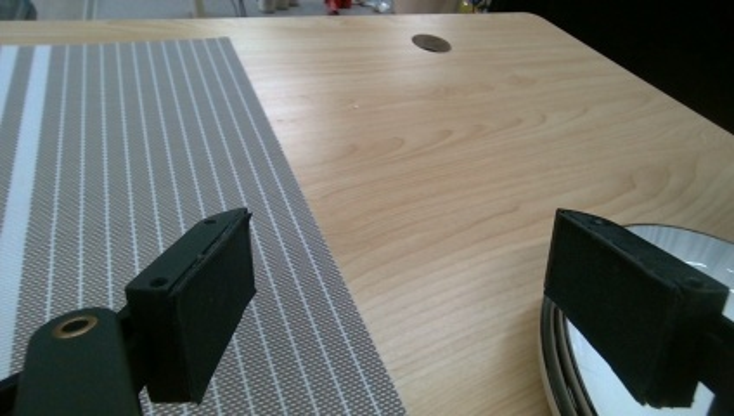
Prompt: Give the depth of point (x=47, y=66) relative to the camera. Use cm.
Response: Roughly 30.3 centimetres

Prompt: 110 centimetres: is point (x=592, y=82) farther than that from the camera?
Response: No

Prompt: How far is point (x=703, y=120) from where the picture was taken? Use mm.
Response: Roughly 432 millimetres

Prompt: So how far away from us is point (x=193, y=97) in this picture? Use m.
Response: Roughly 0.306 metres

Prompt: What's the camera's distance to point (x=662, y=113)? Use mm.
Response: Roughly 428 millimetres

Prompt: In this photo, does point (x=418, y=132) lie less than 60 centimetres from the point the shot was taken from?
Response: Yes

